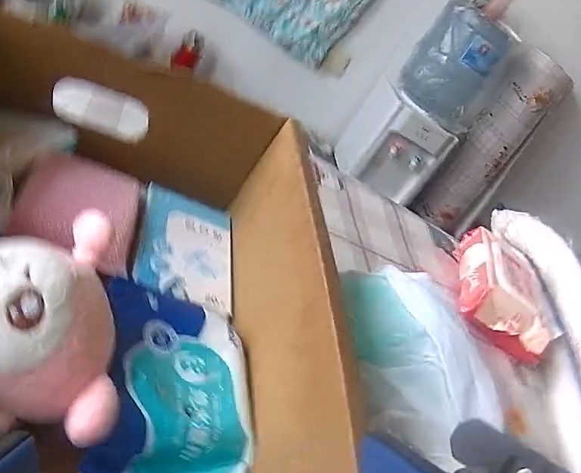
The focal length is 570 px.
[request] depth of the point at (367, 16)
[reply] around 181.6 centimetres
[request] distance from camera to the point at (171, 77)?
[reply] around 41.4 centimetres
[request] does the point at (203, 466) sit further than 60 centimetres away from the lens
Write 1 for yes and 0 for no.
[reply] 0
[request] Need depth of the point at (176, 343) from the camera.
[reply] around 30.2 centimetres
[request] Could you work out the distance between the point at (365, 153) and the point at (203, 466)?
[reply] around 168.0 centimetres
